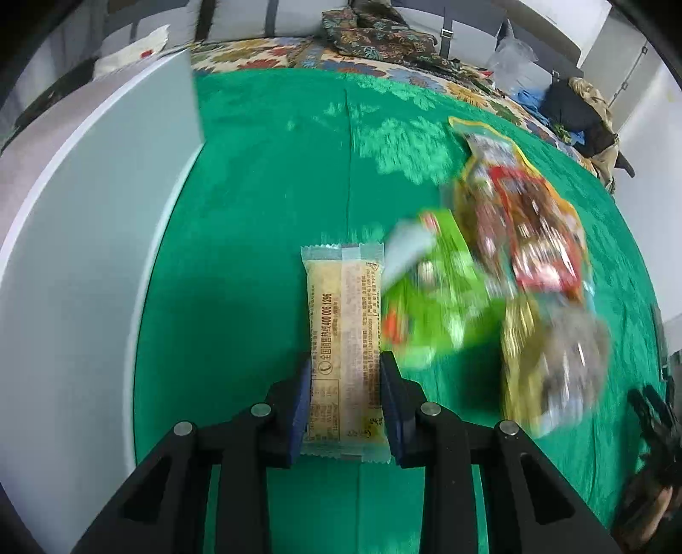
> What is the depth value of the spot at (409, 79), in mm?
515 mm.
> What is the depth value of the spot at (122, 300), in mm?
105 mm.
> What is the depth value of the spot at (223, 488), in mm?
44 mm.
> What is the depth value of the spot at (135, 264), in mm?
117 mm.
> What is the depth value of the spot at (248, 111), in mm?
220 mm.
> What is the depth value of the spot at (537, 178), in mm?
199 mm.
